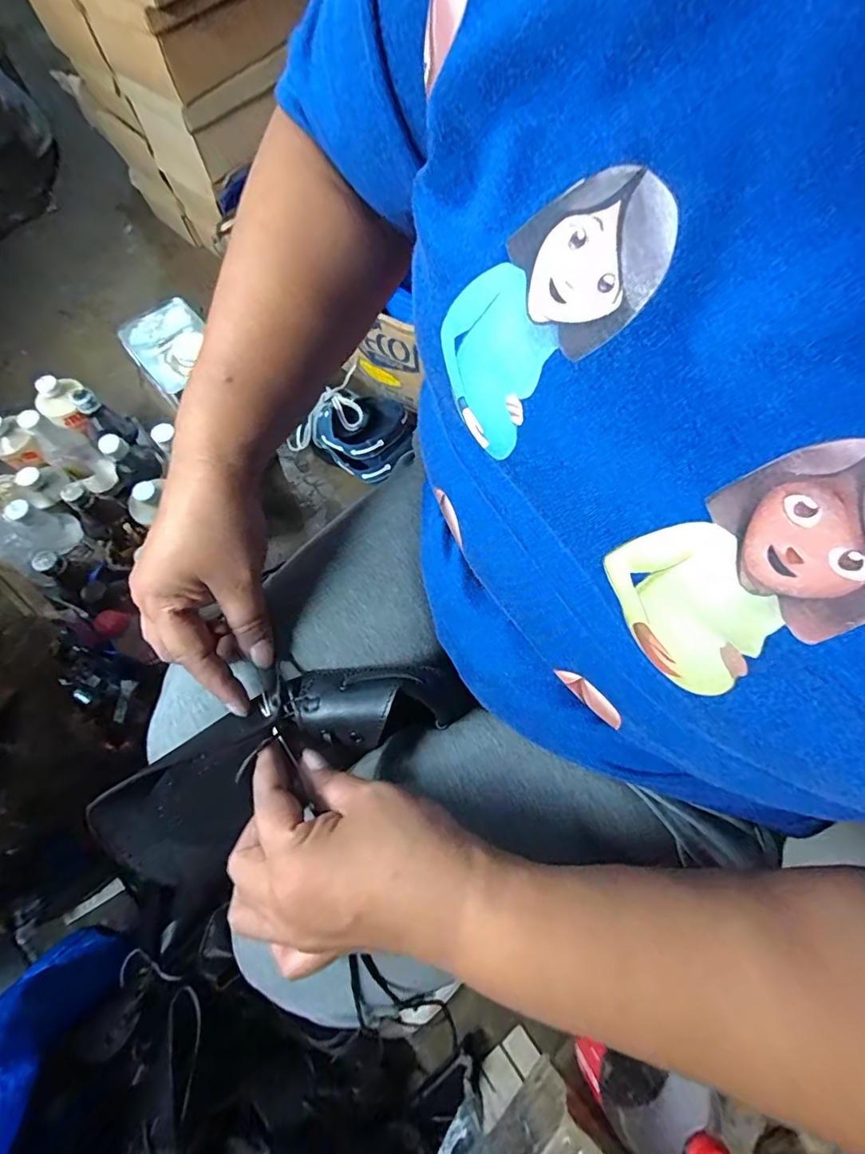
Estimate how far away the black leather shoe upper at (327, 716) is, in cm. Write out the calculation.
Edges: (130, 878), (450, 666)
True size ≈ 22.9 cm
Size in pixels = sqrt((450 - 130)^2 + (878 - 666)^2) = 384 px
Focal length ≈ 490 px
Depth = focal length * true size / size in pixels = 490 * 22.9 / 384 = 29.2 cm
